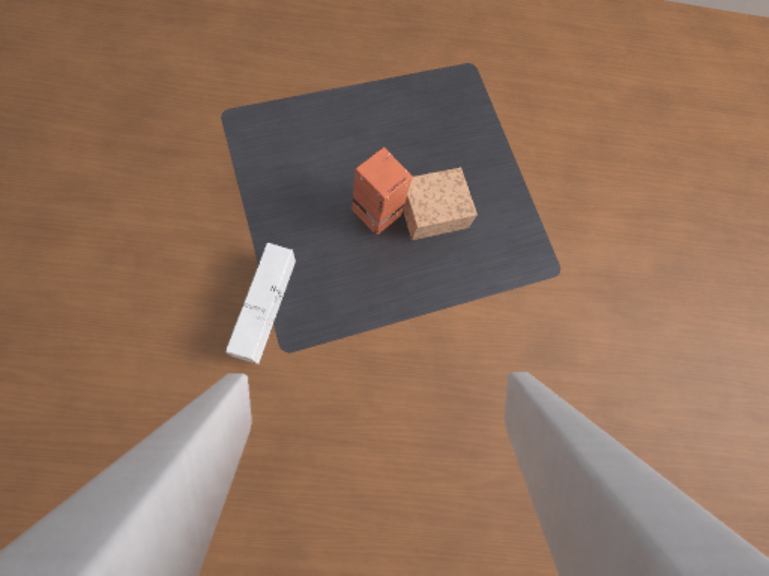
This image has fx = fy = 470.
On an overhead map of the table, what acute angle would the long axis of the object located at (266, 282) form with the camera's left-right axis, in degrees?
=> 74
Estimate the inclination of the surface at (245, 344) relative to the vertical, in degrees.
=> 90
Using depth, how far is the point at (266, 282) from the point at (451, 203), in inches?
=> 7.9
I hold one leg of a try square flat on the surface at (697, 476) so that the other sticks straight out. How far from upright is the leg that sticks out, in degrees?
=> 0
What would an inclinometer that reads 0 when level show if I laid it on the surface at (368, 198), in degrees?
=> 90
